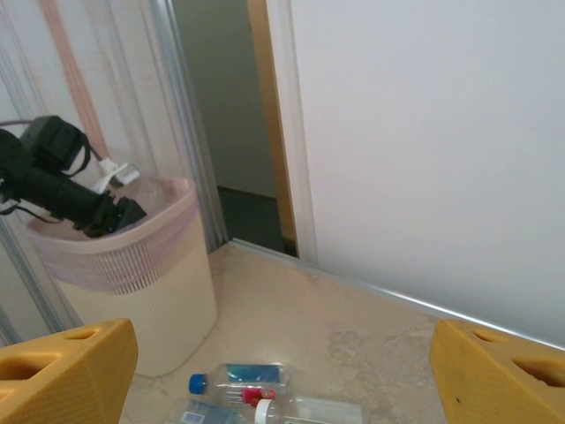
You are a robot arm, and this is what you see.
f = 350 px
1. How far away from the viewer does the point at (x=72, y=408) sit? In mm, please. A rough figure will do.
69 millimetres.
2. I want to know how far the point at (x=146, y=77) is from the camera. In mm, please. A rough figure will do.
823 millimetres.
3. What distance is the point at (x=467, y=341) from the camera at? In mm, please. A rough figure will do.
77 millimetres.
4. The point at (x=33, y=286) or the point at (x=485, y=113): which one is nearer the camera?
The point at (x=485, y=113).
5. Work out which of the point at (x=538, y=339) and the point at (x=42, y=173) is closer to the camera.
The point at (x=42, y=173).
